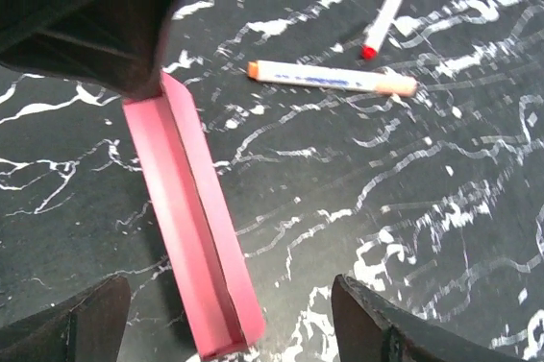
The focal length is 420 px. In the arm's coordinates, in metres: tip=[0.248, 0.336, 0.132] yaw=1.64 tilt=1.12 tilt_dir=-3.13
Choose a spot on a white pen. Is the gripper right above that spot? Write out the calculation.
White pen: pixel (267, 71)
Spot straight below the gripper: (223, 290)
Gap right in the image ≈ 0.036 m
Gap up in the image ≈ 0.160 m
Image right, in the arm's axes = (cos(yaw), sin(yaw)) = (cos(1.64), sin(1.64)) = (-0.069, 0.998)
Image up, in the arm's axes = (-sin(yaw), cos(yaw)) = (-0.998, -0.069)
Move = gap right × image right + gap up × image up = 0.036 × (-0.069, 0.998) + 0.160 × (-0.998, -0.069) = (-0.162, 0.025) m
Target = tip + move = (0.248, 0.336) + (-0.162, 0.025) = (0.086, 0.361) m
Distance to move = √((-0.162)² + 0.025²) = 0.164 m
Lined up (within 0.02 m)? 0.164 ≥ 0.02, so no
